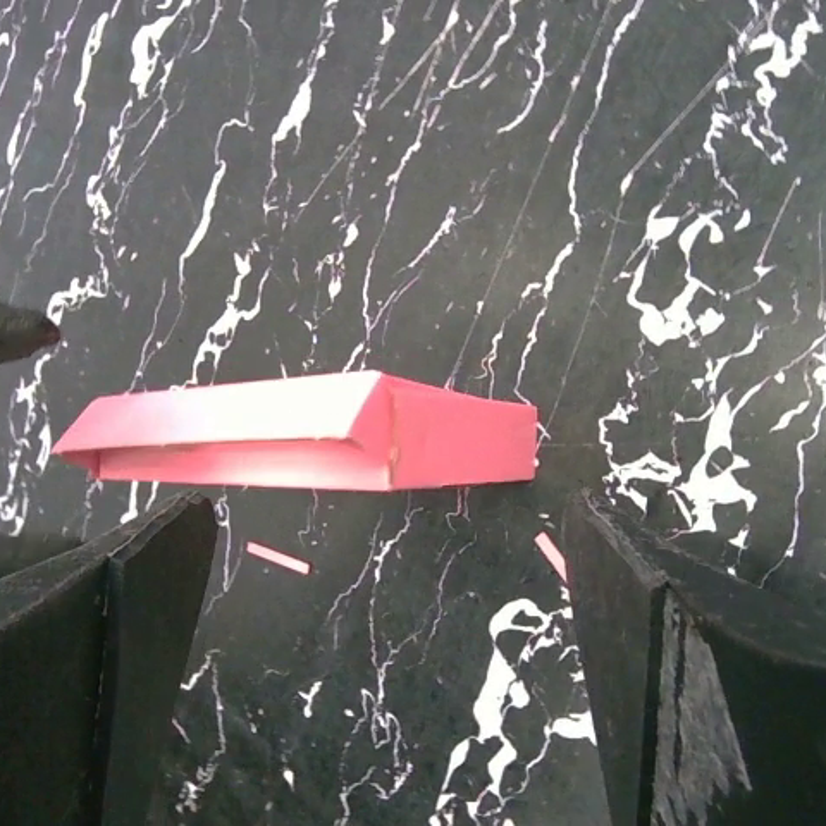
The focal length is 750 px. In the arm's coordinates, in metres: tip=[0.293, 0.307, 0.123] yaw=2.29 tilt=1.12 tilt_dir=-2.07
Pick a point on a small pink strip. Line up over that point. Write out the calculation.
Small pink strip: at (257, 549)
Spot straight below the gripper: (590, 512)
Error right in the picture ≈ -0.146 m
Error up in the picture ≈ -0.013 m
Picture right, in the arm's axes = (cos(yaw), sin(yaw)) = (cos(2.29), sin(2.29)) = (-0.659, 0.752)
Picture up, in the arm's axes = (-sin(yaw), cos(yaw)) = (-0.752, -0.659)
Move = error right × picture right + error up × picture up = -0.146 × (-0.659, 0.752) + (-0.013) × (-0.752, -0.659) = (0.106, -0.101) m
Goal = tip + move = (0.293, 0.307) + (0.106, -0.101) = (0.399, 0.206) m
Length of the move = √(0.106² + (-0.101)²) = 0.146 m
Lined up to begin with (within 0.02 m)? 0.146 ≥ 0.02, so no
